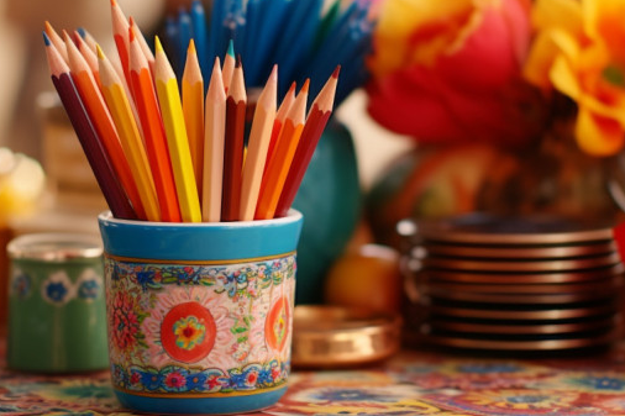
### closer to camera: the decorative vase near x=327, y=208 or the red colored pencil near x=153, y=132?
red colored pencil

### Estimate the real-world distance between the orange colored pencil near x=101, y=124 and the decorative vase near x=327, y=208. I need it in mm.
233

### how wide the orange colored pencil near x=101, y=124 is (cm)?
0.8

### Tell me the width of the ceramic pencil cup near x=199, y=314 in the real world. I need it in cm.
9.3

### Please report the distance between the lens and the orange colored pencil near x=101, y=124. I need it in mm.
741

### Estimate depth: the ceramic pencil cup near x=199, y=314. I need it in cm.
73.9

